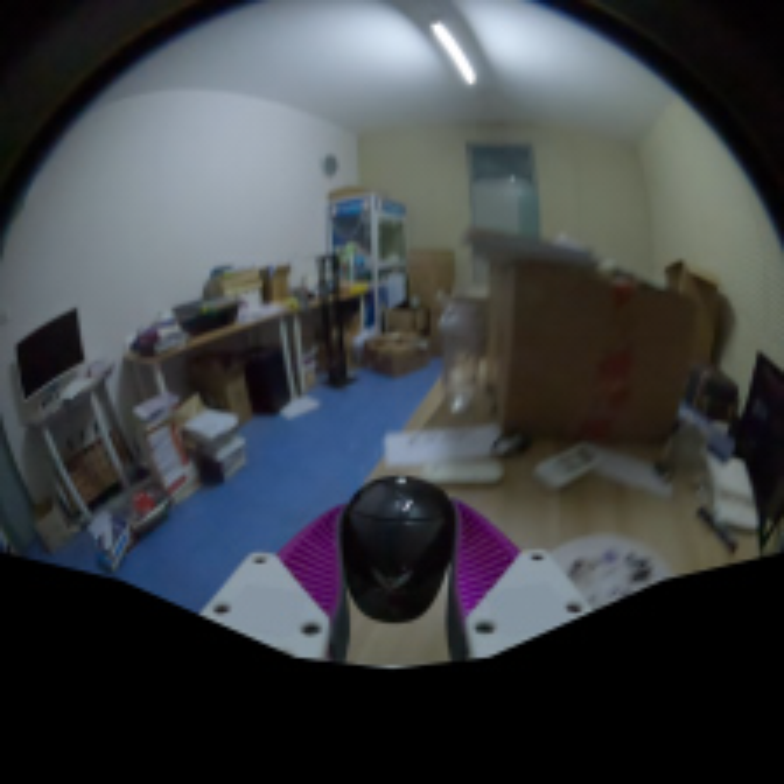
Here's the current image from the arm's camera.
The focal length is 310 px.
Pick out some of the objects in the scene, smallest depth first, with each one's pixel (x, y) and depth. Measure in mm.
large cardboard box: [575, 351]; 443 mm
clear plastic jar: [463, 323]; 586 mm
large cardboard box: [222, 379]; 1867 mm
large cardboard box: [236, 281]; 2032 mm
large cardboard box: [274, 281]; 2309 mm
large cardboard box: [393, 355]; 2744 mm
metal shelf: [365, 215]; 3082 mm
large cardboard box: [397, 320]; 3319 mm

